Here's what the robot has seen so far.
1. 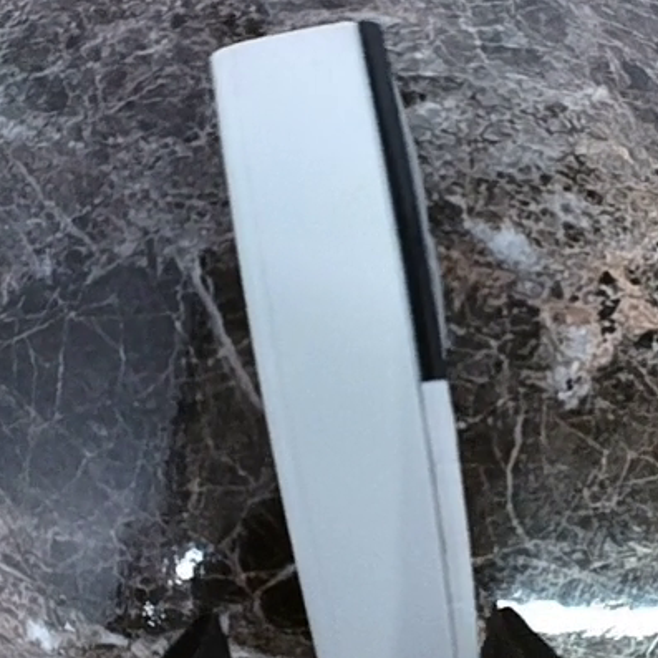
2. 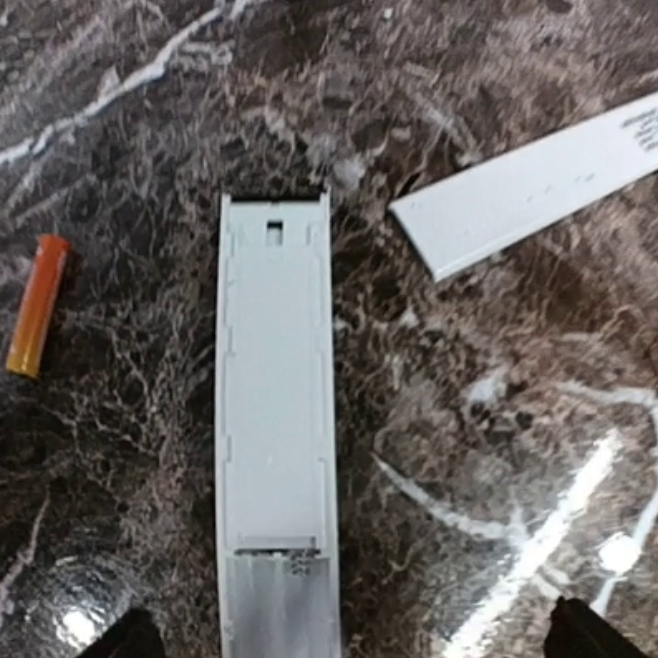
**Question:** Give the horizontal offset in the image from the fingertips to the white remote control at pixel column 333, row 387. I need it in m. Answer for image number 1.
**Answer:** left: 0.004 m

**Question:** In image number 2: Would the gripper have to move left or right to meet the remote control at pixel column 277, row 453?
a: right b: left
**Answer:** b

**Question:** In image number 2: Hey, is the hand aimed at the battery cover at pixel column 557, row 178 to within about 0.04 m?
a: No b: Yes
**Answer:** a

